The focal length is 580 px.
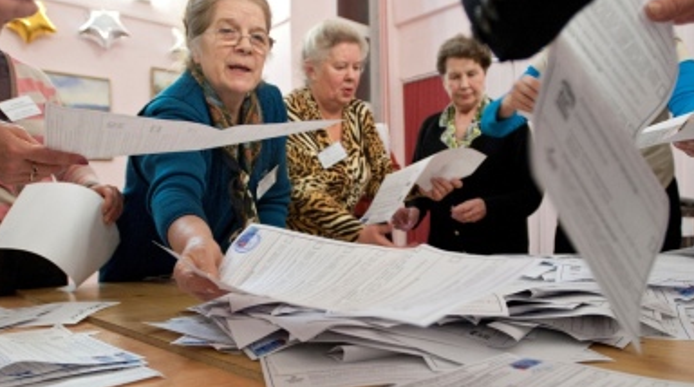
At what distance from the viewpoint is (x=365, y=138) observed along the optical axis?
1.97 metres

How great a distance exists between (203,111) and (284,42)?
10.9 ft

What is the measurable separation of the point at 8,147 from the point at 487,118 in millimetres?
1518

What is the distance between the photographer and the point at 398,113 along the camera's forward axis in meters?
5.41

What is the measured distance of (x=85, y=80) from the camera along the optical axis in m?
4.07

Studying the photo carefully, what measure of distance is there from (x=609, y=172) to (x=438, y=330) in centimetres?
28

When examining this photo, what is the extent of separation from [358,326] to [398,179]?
0.99 m

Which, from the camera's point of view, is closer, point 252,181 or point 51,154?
point 51,154

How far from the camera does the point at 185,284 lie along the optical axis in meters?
0.75

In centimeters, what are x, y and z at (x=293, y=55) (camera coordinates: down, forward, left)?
(-104, 435, 40)

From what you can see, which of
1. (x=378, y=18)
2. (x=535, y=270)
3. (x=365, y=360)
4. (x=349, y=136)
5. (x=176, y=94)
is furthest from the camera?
(x=378, y=18)

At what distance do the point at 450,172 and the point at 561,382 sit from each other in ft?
4.04

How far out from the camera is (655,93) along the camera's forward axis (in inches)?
21.3

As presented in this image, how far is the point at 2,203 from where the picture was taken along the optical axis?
4.55ft

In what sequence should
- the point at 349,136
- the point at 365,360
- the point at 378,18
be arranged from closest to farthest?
the point at 365,360, the point at 349,136, the point at 378,18

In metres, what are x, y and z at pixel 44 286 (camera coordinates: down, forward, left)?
(0.23, 1.43, 0.75)

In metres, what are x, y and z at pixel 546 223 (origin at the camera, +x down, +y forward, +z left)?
(0.22, 4.40, -1.51)

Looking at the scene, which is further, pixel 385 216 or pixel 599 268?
pixel 385 216

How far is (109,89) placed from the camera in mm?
4205

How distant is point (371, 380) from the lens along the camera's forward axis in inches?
20.0

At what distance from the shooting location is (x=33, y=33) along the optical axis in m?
3.77

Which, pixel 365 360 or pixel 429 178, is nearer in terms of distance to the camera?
pixel 365 360

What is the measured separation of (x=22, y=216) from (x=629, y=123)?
40.9 inches
